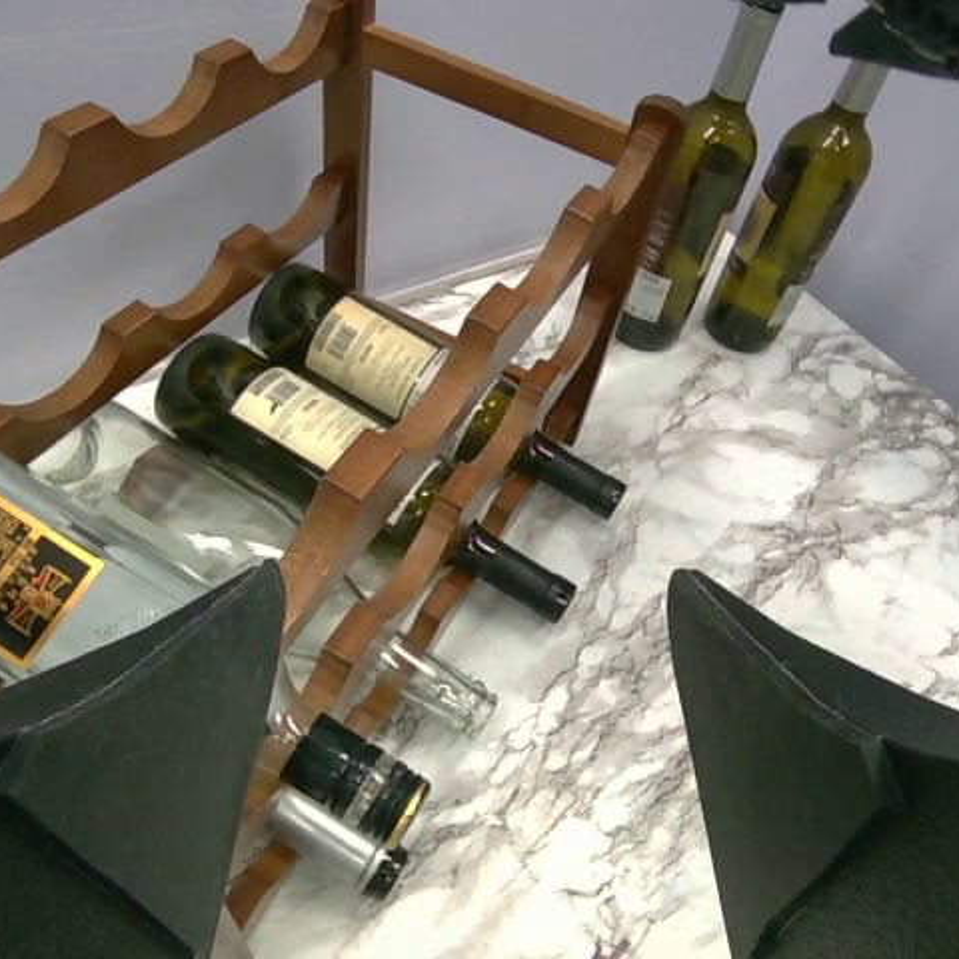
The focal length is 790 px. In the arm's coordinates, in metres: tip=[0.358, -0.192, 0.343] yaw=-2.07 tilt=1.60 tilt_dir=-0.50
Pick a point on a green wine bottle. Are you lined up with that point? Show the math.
Green wine bottle: at (314, 328)
Spot straight below the gripper: (386, 952)
Gap right in the picture ≈ -0.091 m
Gap up in the picture ≈ 0.366 m
Picture right, in the arm's axes = (cos(yaw), sin(yaw)) = (cos(-2.07), sin(-2.07)) = (-0.479, -0.878)
Picture up, in the arm's axes = (-sin(yaw), cos(yaw)) = (0.878, -0.479)
Move = gap right · picture right + gap up · picture up = -0.091 · (-0.479, -0.878) + 0.366 · (0.878, -0.479) = (0.365, -0.095) m
Target = tip + move = (0.358, -0.192) + (0.365, -0.095) = (0.723, -0.287) m
Distance to move = √(0.365² + (-0.095)²) = 0.377 m
Lined up (within 0.02 m)? 0.377 ≥ 0.02, so no
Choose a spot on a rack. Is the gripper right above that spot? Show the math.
Rack: at (92, 154)
Spot straight below the gripper: (386, 952)
Gap right in the picture ≈ -0.166 m
Gap up in the picture ≈ 0.251 m
Picture right, in the arm's axes = (cos(yaw), sin(yaw)) = (cos(-2.07), sin(-2.07)) = (-0.479, -0.878)
Picture up, in the arm's axes = (-sin(yaw), cos(yaw)) = (0.878, -0.479)
Move = gap right · picture right + gap up · picture up = -0.166 · (-0.479, -0.878) + 0.251 · (0.878, -0.479) = (0.300, 0.026) m
Target = tip + move = (0.358, -0.192) + (0.300, 0.026) = (0.658, -0.166) m
Distance to move = √(0.300² + 0.026²) = 0.301 m
Lined up (within 0.02 m)? 0.301 ≥ 0.02, so no
